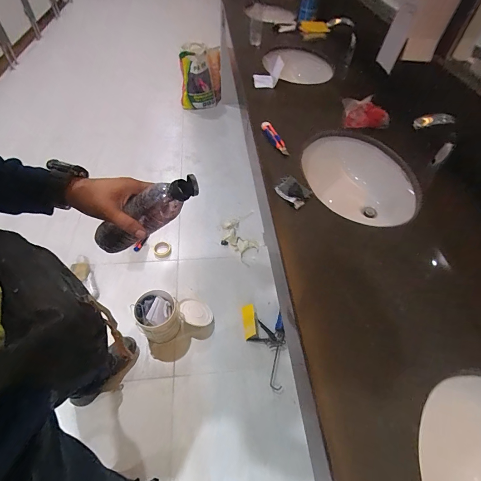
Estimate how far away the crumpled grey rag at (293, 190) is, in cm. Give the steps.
Opposite edges: (279, 181), (305, 202)
Real size across the line of sight ~ 9.4 cm
Size in the image = sqrt((305 - 279)**2 + (202 - 181)**2) = 33 px
Focal length ~ 290 px
Depth = focal length * real size / size in the image = 290 * 9.4 / 33 = 82.6 cm
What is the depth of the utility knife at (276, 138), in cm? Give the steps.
Opposite edges: (262, 122), (287, 156)
Real size across the line of sight ~ 13.9 cm
Size in the image = sqrt((287 - 262)**2 + (156 - 122)**2) = 42 px
Depth = focal length * real size / size in the image = 290 * 13.9 / 42 = 96.0 cm
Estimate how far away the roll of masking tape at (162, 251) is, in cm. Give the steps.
Opposite edges: (153, 250), (171, 250)
Real size across the line of sight ~ 10.5 cm
Size in the image = 171 - 153 = 18 px
Depth = focal length * real size / size in the image = 290 * 10.5 / 18 = 169.2 cm
